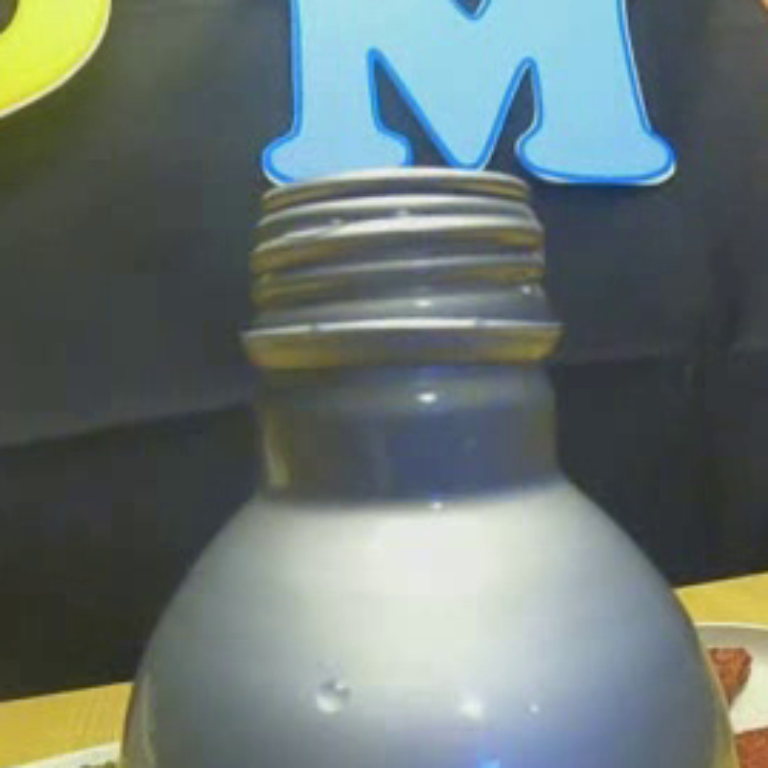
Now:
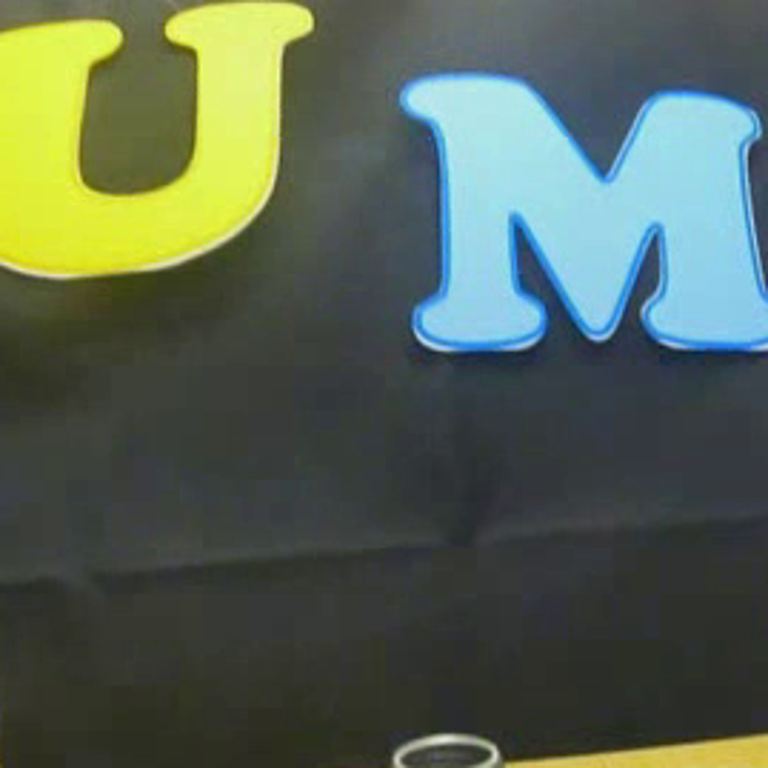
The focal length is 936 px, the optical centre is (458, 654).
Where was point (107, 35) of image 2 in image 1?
out of view
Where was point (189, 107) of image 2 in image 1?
out of view
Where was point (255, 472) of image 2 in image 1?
[85, 334]
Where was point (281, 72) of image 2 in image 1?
out of view
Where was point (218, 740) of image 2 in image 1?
[67, 645]
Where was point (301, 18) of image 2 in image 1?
out of view
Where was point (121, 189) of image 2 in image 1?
out of view
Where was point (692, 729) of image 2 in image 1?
hidden
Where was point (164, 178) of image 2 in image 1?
out of view
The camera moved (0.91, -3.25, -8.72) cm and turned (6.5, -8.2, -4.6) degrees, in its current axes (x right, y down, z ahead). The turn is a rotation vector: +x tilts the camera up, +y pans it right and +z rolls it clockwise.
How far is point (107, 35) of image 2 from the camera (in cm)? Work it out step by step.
Match in image 1: out of view, so can't triangulate
Depth ≈ 59.5 cm
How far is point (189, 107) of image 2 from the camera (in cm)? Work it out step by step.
Match in image 1: out of view, so can't triangulate
Depth ≈ 62.9 cm
